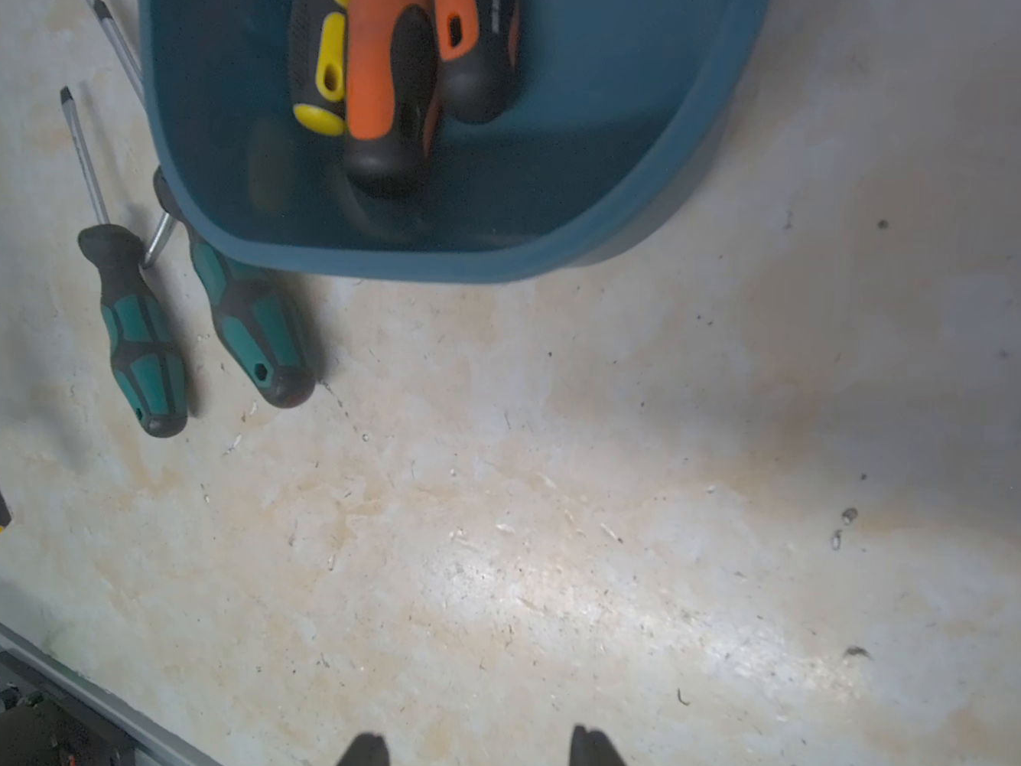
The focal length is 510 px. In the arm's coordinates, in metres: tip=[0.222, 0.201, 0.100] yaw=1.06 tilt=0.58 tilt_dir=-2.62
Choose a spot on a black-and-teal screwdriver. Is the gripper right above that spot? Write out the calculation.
Black-and-teal screwdriver: at (147, 363)
Where the gripper would land: (617, 567)
Gap right in the image ~ -0.219 m
Gap up in the image ~ 0.060 m
Image right, in the arm's axes = (cos(yaw), sin(yaw)) = (cos(1.06), sin(1.06)) = (0.489, 0.872)
Image up, in the arm's axes = (-sin(yaw), cos(yaw)) = (-0.872, 0.489)
Move = gap right * image right + gap up * image up = -0.219 * (0.489, 0.872) + 0.060 * (-0.872, 0.489) = (-0.159, -0.162) m
New position = tip + move = (0.222, 0.201) + (-0.159, -0.162) = (0.063, 0.039) m
Distance to move = sqrt((-0.159)**2 + (-0.162)**2) = 0.227 m
Lined up (within 0.02 m)? 0.227 >= 0.02, so no
